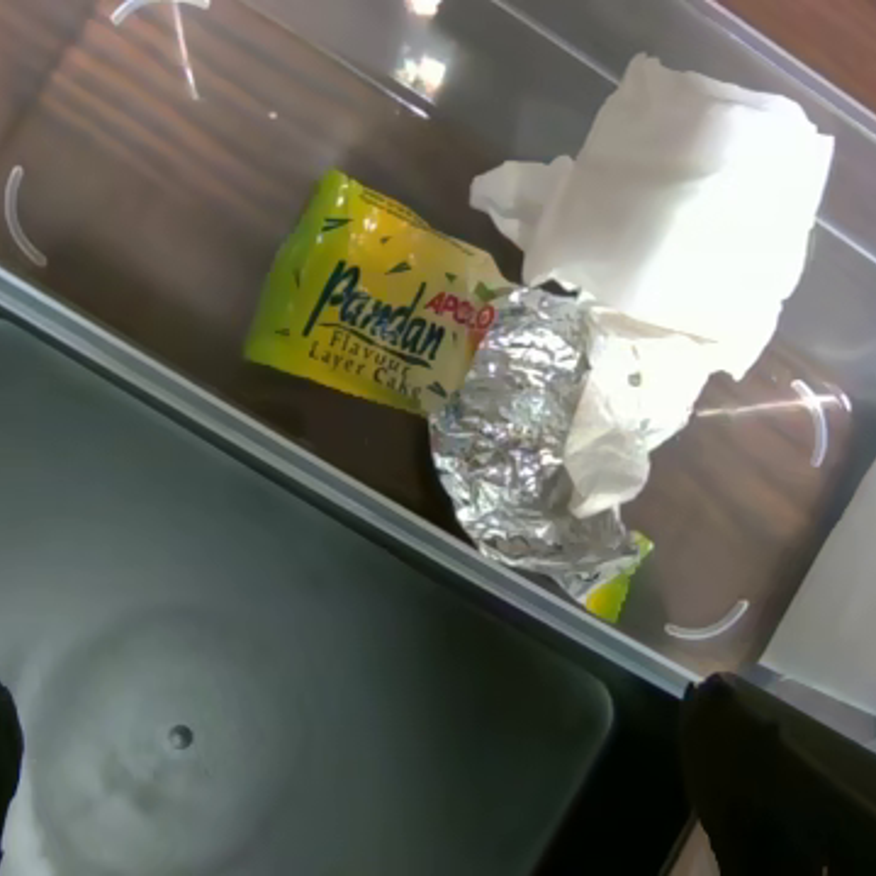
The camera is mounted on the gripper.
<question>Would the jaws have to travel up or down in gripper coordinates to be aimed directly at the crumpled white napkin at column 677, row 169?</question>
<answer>up</answer>
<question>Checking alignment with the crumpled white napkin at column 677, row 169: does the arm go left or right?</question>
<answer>right</answer>
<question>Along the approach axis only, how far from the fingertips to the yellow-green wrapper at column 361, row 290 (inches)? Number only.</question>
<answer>5.7</answer>
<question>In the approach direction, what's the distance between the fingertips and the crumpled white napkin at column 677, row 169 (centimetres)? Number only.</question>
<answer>12.2</answer>
